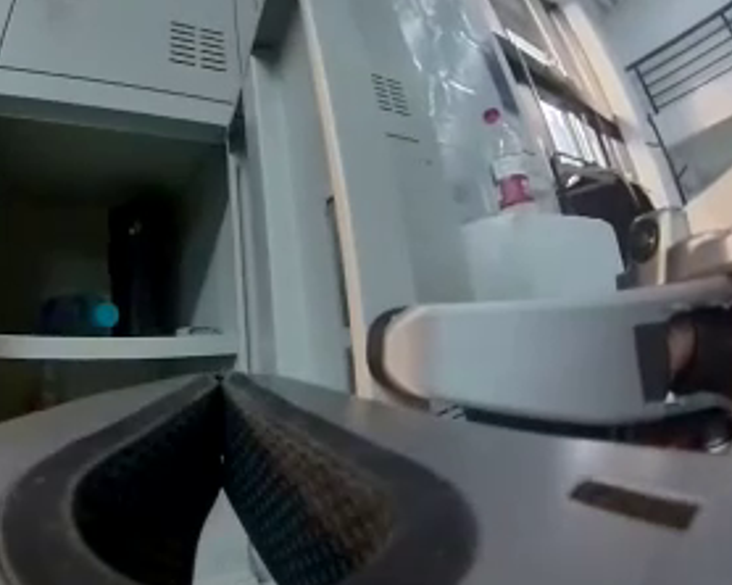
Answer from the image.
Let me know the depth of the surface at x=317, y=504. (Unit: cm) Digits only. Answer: 8.3
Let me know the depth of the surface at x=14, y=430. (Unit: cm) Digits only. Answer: 6.4
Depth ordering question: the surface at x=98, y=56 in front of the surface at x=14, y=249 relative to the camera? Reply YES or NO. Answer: YES
